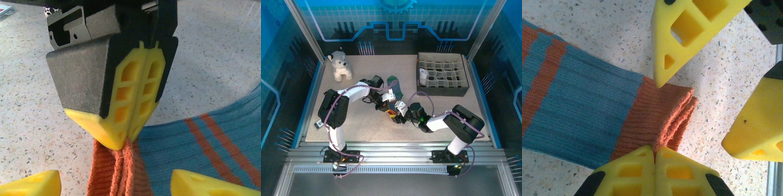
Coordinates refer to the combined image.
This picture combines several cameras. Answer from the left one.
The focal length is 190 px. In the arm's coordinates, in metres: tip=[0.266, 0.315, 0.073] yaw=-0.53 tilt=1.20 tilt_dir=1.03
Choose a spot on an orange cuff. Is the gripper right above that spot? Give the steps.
Orange cuff: pixel (121, 194)
Going straight down, the gripper lands at: (115, 190)
Offset right in the image ≈ 0.003 m
Offset up in the image ≈ -0.002 m
Image right, in the arm's axes = (cos(yaw), sin(yaw)) = (cos(-0.53), sin(-0.53)) = (0.863, -0.506)
Image up, in the arm's axes = (-sin(yaw), cos(yaw)) = (0.506, 0.863)
Move = offset right × image right + offset up × image up = 0.003 × (0.863, -0.506) + (-0.002) × (0.506, 0.863) = (0.002, -0.003) m
New position = tip + move = (0.266, 0.315) + (0.002, -0.003) = (0.268, 0.312) m
Distance to move = √(0.002² + (-0.003)²) = 0.004 m
Lined up (within 0.02 m)? 0.004 < 0.02, so yes
